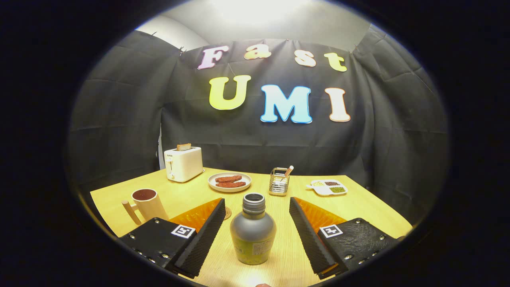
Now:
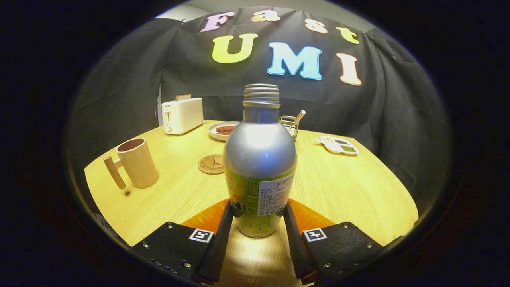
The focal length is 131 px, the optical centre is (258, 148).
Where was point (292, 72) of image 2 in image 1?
[284, 118]
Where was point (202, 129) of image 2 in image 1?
[202, 178]
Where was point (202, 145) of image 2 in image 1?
[203, 194]
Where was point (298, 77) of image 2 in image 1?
[290, 123]
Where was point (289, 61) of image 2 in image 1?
[280, 106]
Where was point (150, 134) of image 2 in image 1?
[154, 178]
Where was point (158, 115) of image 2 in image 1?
[159, 157]
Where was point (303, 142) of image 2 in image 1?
[295, 188]
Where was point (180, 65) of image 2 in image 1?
[180, 107]
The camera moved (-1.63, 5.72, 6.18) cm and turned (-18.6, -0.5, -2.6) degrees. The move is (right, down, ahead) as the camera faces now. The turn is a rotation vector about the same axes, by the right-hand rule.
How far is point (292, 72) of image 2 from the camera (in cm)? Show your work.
Same point in image 1: (284, 118)
Lens distortion: too large to triangulate
Depth ≈ 59.8 cm
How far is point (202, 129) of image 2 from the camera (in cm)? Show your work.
Same point in image 1: (202, 178)
Lens distortion: too large to triangulate
Depth ≈ 56.7 cm
